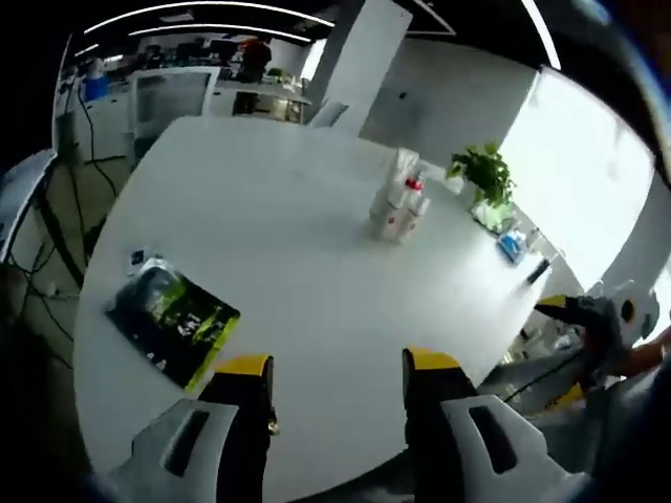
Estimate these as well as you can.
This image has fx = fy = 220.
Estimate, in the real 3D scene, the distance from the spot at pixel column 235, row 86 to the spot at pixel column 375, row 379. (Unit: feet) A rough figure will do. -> 9 ft
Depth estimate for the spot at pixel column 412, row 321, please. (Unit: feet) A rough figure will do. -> 1 ft
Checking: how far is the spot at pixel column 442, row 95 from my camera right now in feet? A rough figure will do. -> 7 ft
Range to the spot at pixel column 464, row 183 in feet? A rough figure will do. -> 3 ft
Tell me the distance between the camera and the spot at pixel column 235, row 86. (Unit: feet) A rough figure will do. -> 6 ft
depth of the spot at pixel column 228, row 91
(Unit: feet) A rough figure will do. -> 5 ft
